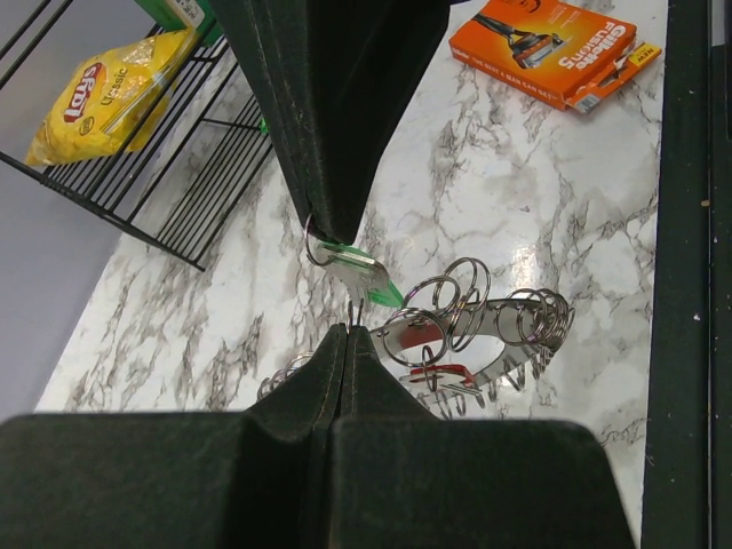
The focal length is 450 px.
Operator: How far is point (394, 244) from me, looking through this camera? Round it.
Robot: 0.47 meters.
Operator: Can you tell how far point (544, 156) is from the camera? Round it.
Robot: 0.44 meters.
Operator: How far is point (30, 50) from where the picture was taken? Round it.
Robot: 0.55 meters.
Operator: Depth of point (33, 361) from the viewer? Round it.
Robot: 0.61 meters.
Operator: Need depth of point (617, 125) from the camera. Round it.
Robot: 0.42 meters.
